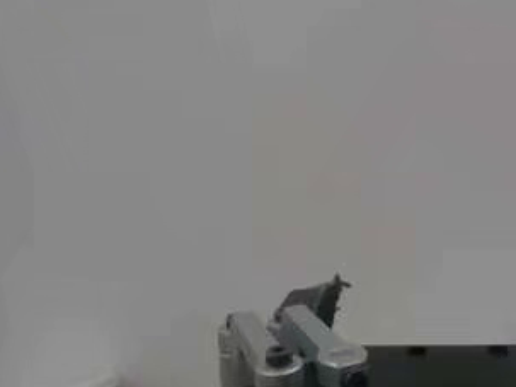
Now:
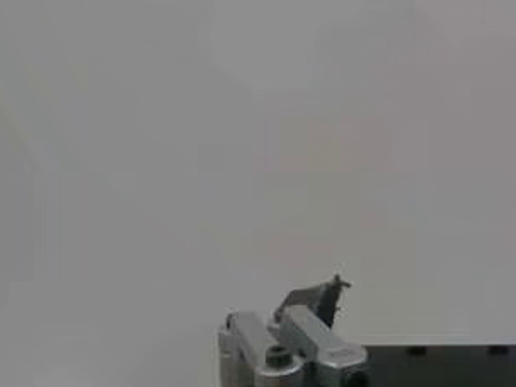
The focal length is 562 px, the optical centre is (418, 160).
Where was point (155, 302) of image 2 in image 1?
[166, 259]
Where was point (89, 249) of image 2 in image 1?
[99, 209]
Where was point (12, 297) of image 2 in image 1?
[27, 256]
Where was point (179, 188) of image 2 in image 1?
[186, 147]
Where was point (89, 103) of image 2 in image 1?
[94, 64]
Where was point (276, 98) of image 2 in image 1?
[279, 56]
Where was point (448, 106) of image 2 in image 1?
[451, 62]
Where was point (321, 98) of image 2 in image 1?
[323, 55]
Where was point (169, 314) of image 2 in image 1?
[180, 271]
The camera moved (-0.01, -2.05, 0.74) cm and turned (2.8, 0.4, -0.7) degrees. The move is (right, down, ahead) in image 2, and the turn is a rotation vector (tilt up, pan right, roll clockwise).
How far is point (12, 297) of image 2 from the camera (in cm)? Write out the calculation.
Same point in image 1: (27, 256)
Lens distortion: too large to triangulate
Depth ≈ 70.1 cm
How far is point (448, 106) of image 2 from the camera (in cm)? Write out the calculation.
Same point in image 1: (451, 62)
Lens distortion: small
With the camera's turn undone = (451, 62) rotated by (-2.8, -0.4, 0.7) degrees = (448, 90)
Parallax in y = 90 - 106 = -16 px
Pixels from centre = 90 - 160 = -70 px
Depth = (focal length × move down - pixels from centre × move ahead) / parallax = (562 × (-2.05) - (-70) × 0.74) / (-16) = (-1152.1 - (-51.8)) / (-16) = -1100.3 / (-16) = 68.8 cm
